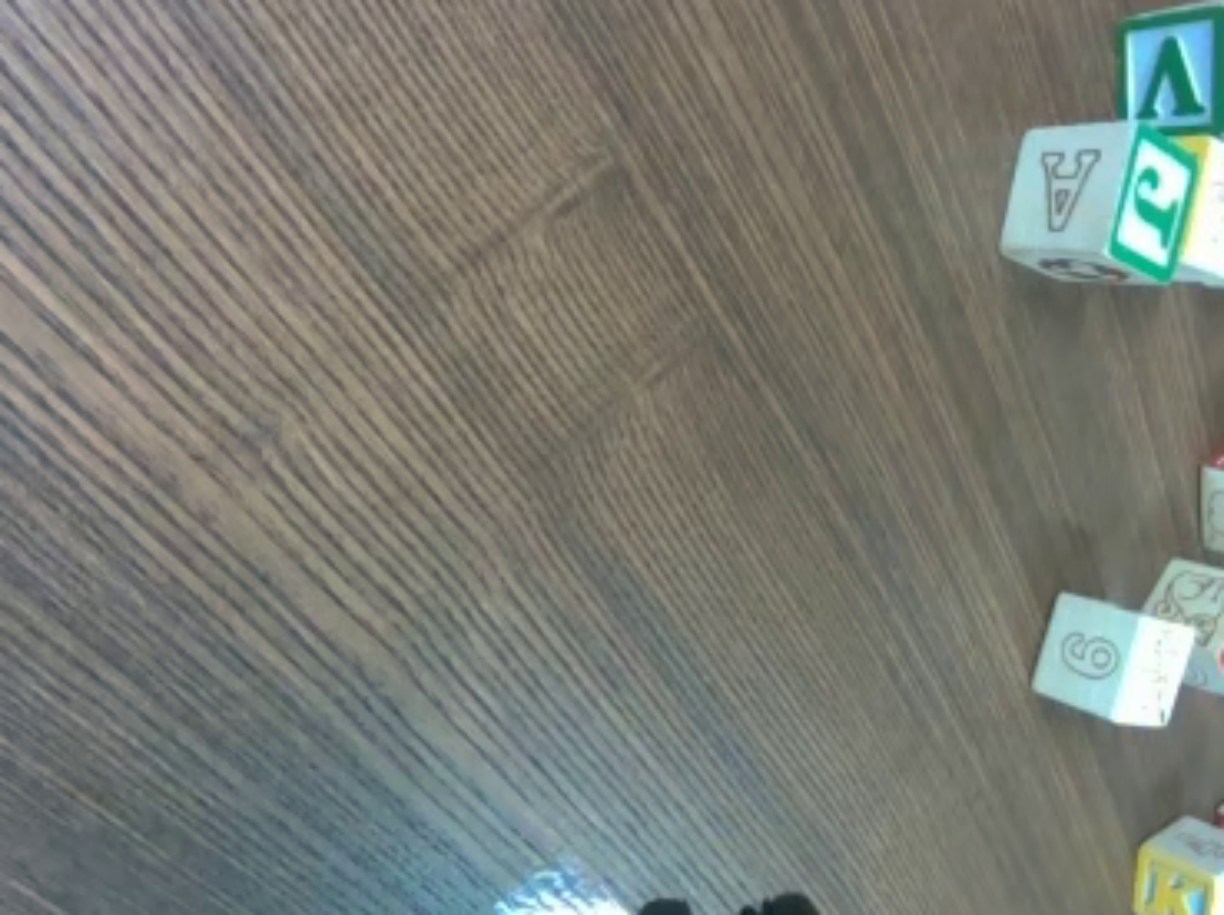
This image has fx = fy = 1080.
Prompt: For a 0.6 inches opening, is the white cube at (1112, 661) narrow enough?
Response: No.

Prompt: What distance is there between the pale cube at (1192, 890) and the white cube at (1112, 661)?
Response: Roughly 5.0 inches.

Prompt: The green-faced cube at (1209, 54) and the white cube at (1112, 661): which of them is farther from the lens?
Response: The white cube.

